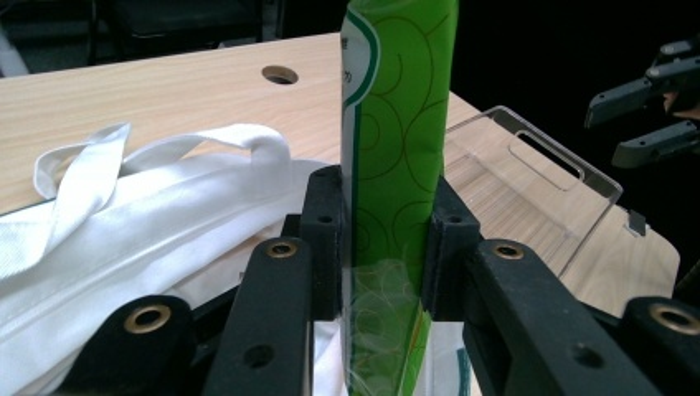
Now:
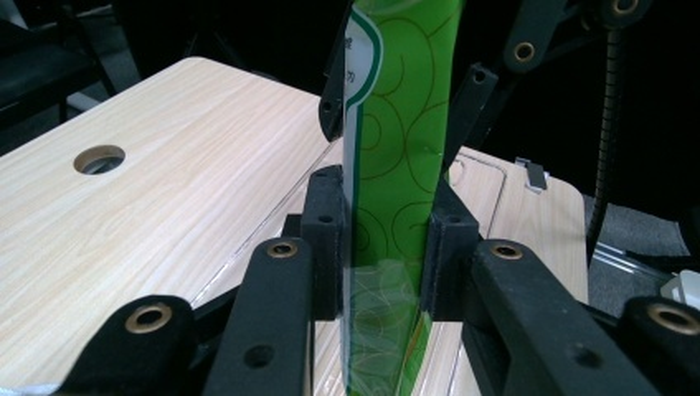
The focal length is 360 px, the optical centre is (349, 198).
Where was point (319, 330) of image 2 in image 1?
hidden
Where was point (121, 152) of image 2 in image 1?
[294, 76]
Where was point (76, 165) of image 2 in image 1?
[263, 73]
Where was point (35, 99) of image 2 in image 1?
[208, 34]
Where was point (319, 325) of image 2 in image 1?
hidden
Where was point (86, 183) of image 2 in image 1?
[270, 86]
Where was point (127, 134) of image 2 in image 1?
[302, 66]
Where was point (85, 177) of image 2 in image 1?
[268, 82]
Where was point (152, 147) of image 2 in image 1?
[319, 81]
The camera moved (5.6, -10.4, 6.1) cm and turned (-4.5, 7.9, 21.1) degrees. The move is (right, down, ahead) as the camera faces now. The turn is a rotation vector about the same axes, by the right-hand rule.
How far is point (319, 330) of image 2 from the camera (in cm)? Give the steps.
Same point in image 1: hidden, so can't triangulate
Depth by eye: about 29.0 cm
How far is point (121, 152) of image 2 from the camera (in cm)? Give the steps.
Same point in image 1: (294, 76)
Lens distortion: small
With the camera's turn undone = (294, 76) rotated by (4.5, -7.9, -21.1) degrees = (191, 78)
Parallax in y = 78 - 152 = -74 px
Pixels from centre = 78 - 198 = -120 px
Depth = (focal length * move down - pixels from centre * move ahead) / parallax = (360 * (-10.4) - (-120) * 6.1) / (-74) = (-3744 - (-732)) / (-74) = -3012 / (-74) = 40.7 cm
